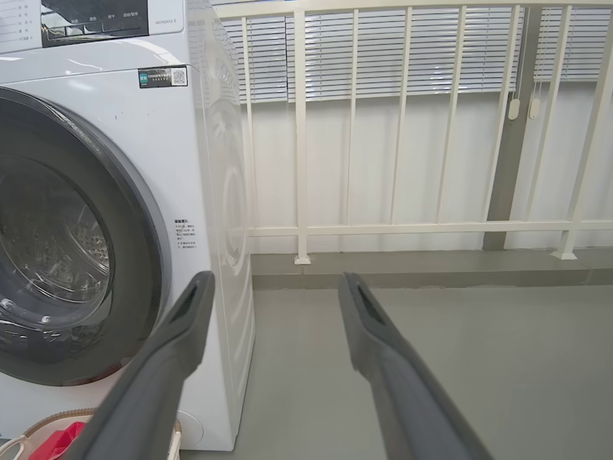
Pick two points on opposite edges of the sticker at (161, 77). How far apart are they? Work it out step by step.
Actual span ≈ 6.8 cm
Endpoints: (138, 79), (187, 75)
Span in the image = sqrt((187 - 138)^2 + (79 - 75)^2) = 49 px
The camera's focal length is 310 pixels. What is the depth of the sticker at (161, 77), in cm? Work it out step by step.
Depth = focal length * actual span / span in the image = 310 * 6.8 / 49 = 43.0 cm
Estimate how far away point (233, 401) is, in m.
0.610
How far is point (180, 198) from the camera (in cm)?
46.5
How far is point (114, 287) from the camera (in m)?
0.481
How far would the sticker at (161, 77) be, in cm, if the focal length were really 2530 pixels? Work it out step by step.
Depth = focal length * actual span / span in the image = 2530 * 6.8 / 49 = 351.1 cm
